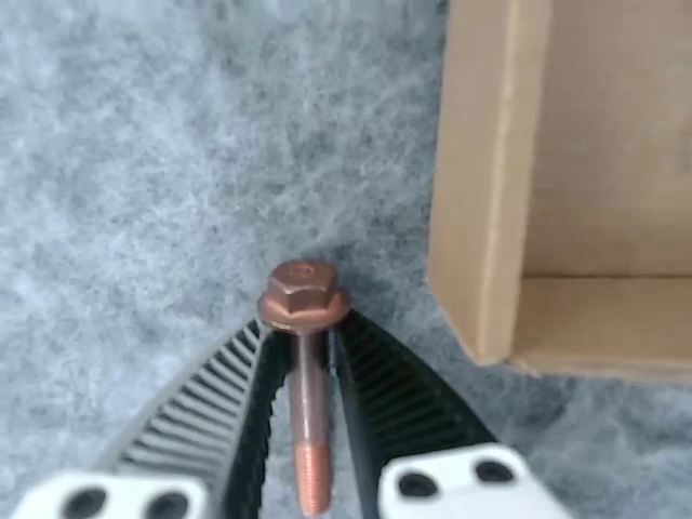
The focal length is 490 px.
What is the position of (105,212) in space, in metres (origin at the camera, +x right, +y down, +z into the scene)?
(-0.051, -0.010, 0.105)

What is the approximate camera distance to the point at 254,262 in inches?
4.30

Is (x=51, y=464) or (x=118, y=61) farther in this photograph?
(x=51, y=464)

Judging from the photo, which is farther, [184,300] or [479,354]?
[184,300]

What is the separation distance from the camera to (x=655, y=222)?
0.356ft

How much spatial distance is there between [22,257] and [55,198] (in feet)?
0.05

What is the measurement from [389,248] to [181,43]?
59 mm

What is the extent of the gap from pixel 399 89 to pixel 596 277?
6.2 cm

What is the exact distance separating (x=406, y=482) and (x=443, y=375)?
0.162 ft

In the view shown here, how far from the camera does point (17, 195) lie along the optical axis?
10.3cm

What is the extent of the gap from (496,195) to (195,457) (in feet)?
0.20

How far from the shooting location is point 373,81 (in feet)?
0.33

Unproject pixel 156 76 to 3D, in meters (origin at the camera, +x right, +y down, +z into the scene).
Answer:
(-0.037, -0.037, 0.097)

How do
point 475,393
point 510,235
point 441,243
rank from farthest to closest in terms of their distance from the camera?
point 475,393 → point 441,243 → point 510,235

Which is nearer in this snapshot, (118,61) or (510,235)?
(510,235)

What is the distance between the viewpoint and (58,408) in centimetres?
11.9

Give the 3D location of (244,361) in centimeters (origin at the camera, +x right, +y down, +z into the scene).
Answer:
(-2.0, 2.1, 10.0)

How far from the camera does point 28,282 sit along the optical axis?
0.358 ft

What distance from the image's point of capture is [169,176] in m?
0.10

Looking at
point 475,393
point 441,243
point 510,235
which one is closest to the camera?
point 510,235

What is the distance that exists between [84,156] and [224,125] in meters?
0.03

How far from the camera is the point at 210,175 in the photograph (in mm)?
103

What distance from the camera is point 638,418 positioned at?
12.6 cm
